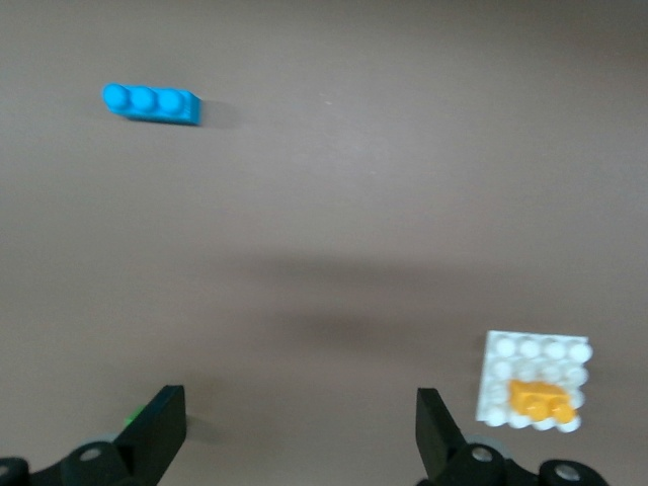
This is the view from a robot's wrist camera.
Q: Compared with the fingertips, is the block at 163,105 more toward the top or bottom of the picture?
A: top
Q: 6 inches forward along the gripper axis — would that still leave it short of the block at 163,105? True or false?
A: true
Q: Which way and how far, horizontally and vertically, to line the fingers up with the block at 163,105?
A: 6.8 inches left; 7.7 inches up
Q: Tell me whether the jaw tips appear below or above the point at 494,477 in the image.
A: above
